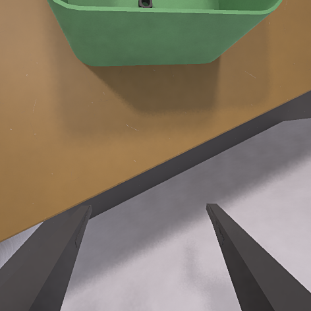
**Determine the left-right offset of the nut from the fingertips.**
left: 0.002 m

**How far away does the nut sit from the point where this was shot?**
0.179 m

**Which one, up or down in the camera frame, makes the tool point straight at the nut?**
up

